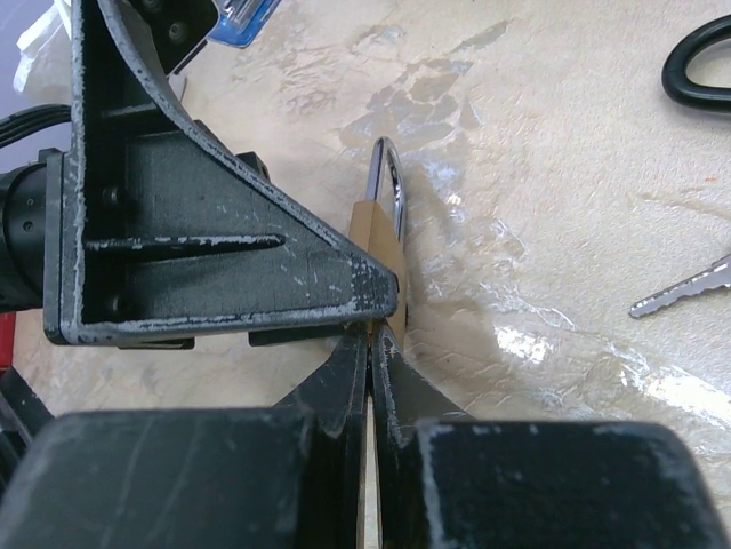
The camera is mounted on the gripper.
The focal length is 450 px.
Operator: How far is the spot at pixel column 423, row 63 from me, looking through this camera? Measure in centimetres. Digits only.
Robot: 27.1
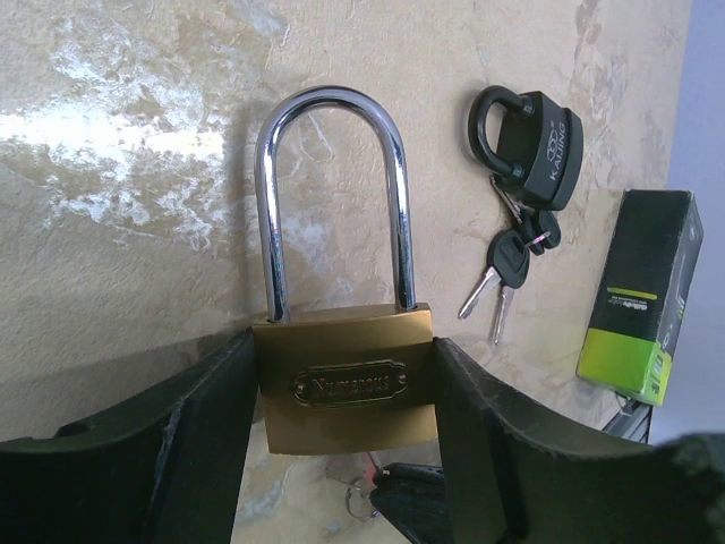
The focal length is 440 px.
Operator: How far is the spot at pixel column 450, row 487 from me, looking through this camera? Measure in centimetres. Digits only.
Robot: 11.8
